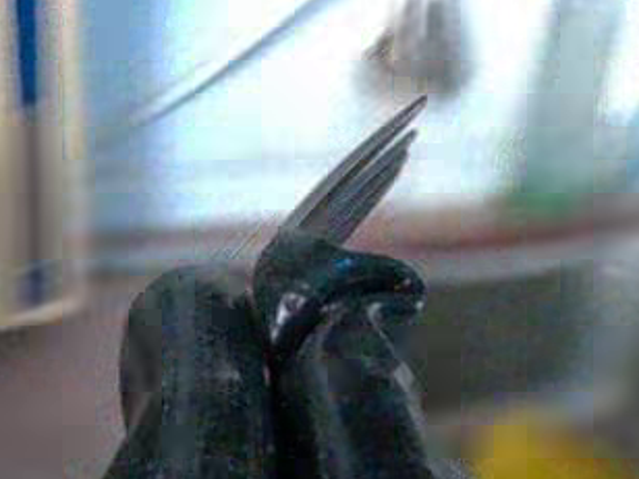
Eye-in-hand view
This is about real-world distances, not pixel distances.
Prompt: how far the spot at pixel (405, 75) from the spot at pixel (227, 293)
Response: Approximately 21.7 in.

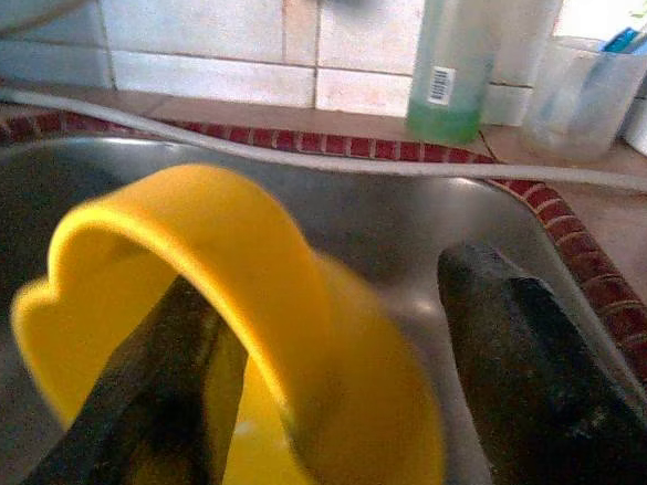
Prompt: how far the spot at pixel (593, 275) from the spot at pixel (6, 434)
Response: Approximately 14.3 in.

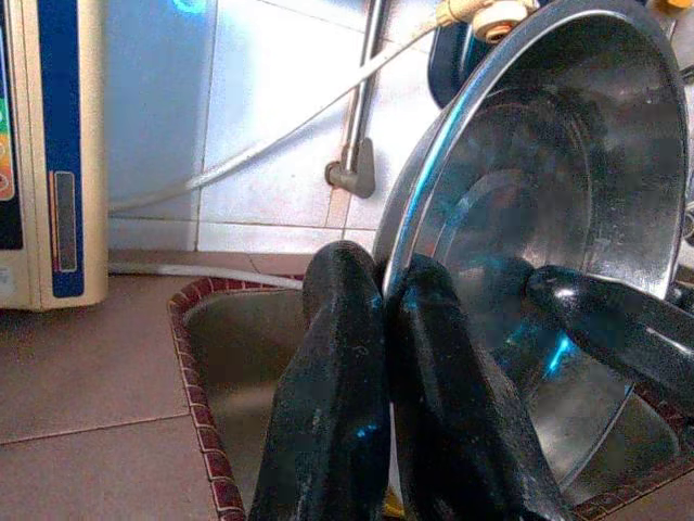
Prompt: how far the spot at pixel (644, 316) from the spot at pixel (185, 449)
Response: Approximately 9.0 in.

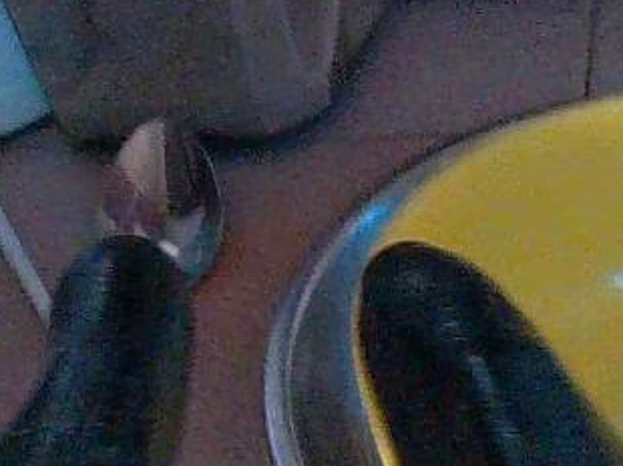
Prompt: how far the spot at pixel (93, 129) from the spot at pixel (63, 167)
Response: Approximately 0.7 in.

